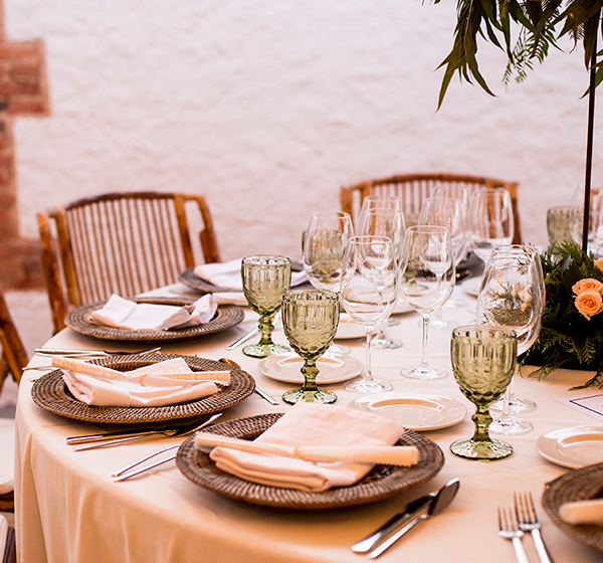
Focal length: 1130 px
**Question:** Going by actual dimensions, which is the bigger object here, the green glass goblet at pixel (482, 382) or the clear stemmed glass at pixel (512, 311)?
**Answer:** The clear stemmed glass.

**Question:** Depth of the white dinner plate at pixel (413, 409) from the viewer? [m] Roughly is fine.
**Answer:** Roughly 1.5 m.

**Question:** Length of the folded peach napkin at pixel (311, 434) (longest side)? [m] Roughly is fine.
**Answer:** Roughly 0.2 m.

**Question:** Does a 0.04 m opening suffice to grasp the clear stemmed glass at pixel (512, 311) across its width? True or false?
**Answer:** False.

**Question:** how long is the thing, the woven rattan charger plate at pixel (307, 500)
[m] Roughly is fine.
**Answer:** Roughly 0.3 m.

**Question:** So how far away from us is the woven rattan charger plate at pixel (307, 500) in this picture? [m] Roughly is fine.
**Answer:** Roughly 1.2 m.

